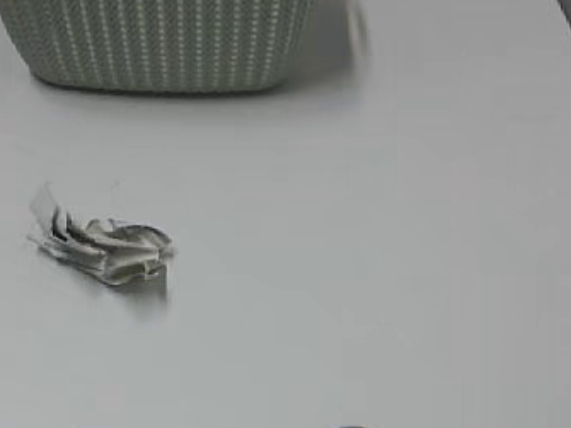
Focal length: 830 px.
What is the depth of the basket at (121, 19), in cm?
47.9
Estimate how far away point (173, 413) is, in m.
0.381
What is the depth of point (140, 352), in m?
0.402
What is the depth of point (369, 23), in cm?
56.6
